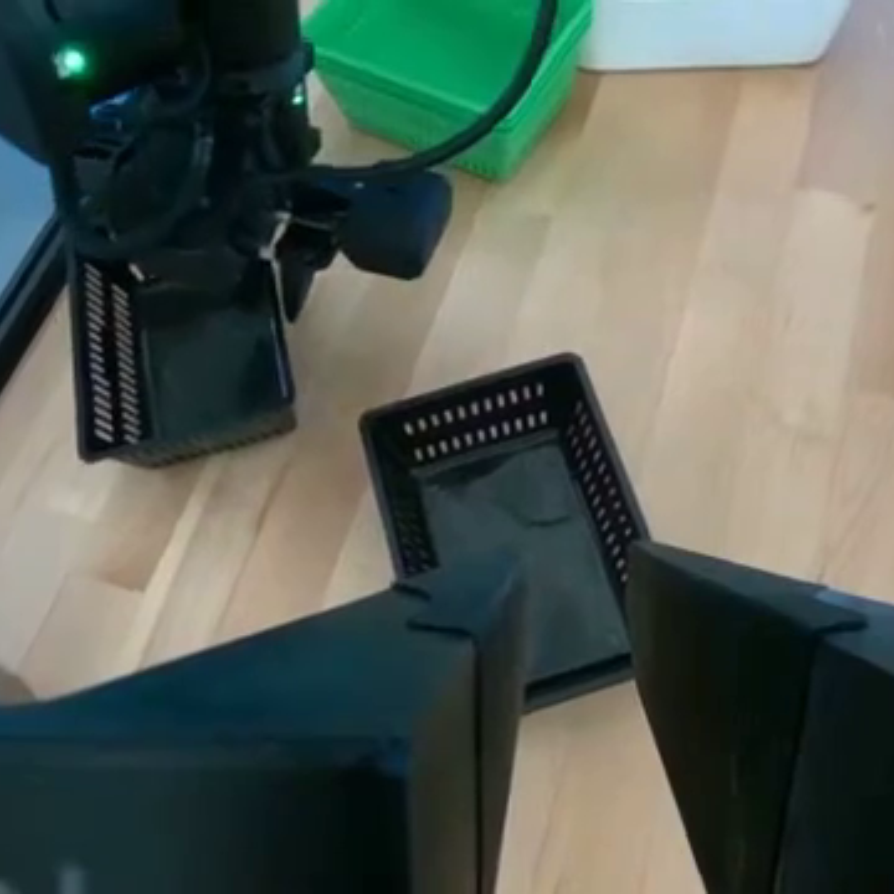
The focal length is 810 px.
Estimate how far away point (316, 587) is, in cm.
41.5
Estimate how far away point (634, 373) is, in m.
0.460
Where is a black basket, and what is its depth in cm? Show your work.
Pixel: (505, 500)
Edge pixels: (465, 384), (570, 697)
Span in pixels = √((570 − 465)² + (697 − 384)²) = 330 px
Actual span ≈ 15.6 cm
Distance = focal length × actual span / span in pixels = 810 × 15.6 / 330 = 38.3 cm
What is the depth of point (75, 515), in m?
0.436
